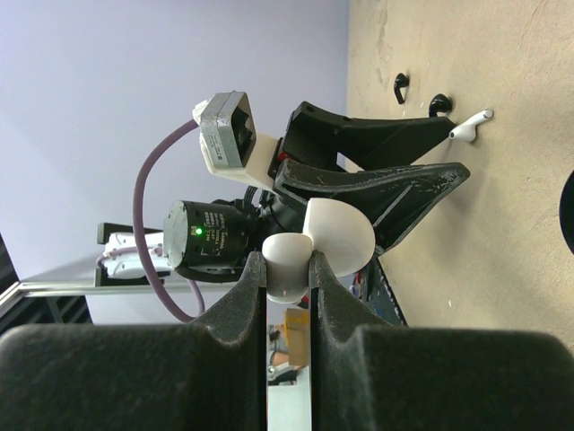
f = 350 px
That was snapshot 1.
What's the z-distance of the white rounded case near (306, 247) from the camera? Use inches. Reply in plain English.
5.3 in or so.
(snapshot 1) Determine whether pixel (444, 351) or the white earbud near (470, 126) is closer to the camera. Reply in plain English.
Pixel (444, 351) is nearer the lens.
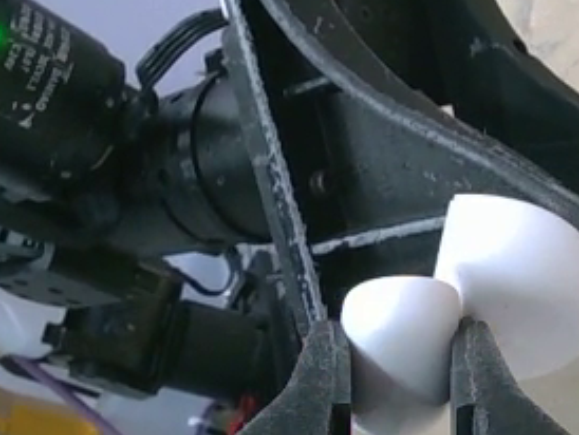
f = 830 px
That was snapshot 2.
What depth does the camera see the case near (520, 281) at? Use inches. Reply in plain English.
Its depth is about 5.6 in.
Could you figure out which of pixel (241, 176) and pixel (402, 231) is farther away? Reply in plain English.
Pixel (241, 176), I'd say.
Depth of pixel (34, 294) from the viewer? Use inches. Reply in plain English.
Close to 13.7 in.
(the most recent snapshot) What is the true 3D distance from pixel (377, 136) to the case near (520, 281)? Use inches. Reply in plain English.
roughly 2.6 in
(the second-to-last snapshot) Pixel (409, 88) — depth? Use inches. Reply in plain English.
Estimated at 14.6 in.
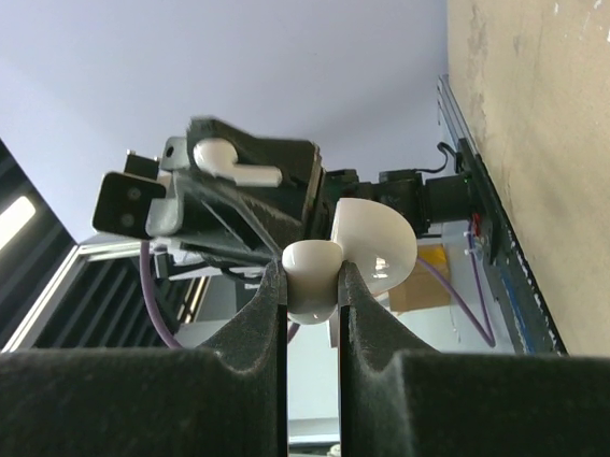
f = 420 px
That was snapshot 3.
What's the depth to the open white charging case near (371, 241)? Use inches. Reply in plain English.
I'd say 5.8 in.
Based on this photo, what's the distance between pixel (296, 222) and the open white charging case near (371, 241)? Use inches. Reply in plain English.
I get 2.9 in.
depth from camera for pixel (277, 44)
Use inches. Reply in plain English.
About 28.9 in from the camera.
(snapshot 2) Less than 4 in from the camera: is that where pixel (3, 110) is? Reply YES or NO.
NO
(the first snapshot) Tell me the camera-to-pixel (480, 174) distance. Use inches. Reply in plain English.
Around 9.3 in.
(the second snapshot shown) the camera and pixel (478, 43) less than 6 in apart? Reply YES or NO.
NO
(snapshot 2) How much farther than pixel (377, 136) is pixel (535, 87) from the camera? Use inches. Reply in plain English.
1.7 in, approximately.
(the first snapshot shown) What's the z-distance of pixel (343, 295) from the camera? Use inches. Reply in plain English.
Around 3.7 in.
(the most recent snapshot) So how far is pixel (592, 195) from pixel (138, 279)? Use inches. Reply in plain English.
Roughly 132.4 in in a straight line.
